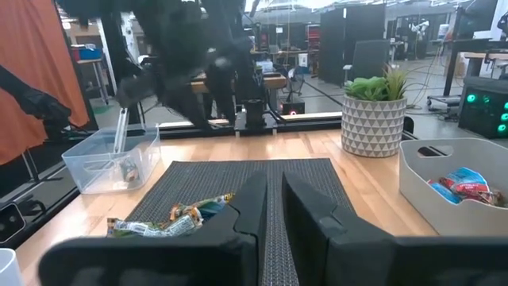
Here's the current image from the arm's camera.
As a diptych made by cutting this image in two, which panel omits the potted plant, left or right?
Answer: Left.
Which way should the gripper drift, left or right, to steer clear of the potted plant?
Answer: Left.
